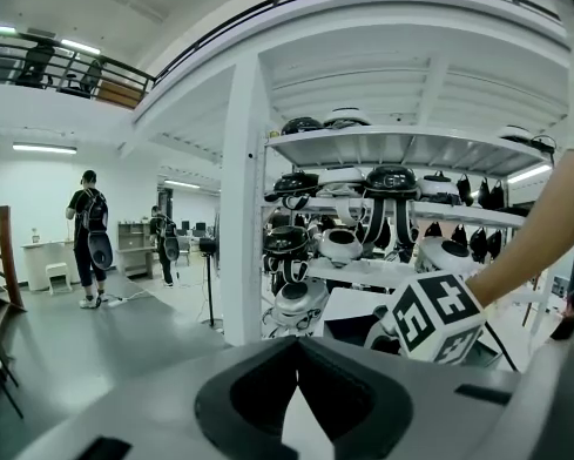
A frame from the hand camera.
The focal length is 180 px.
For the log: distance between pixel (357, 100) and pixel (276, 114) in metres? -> 1.09 m
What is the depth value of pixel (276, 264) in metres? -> 1.14 m
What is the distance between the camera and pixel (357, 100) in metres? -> 1.87 m
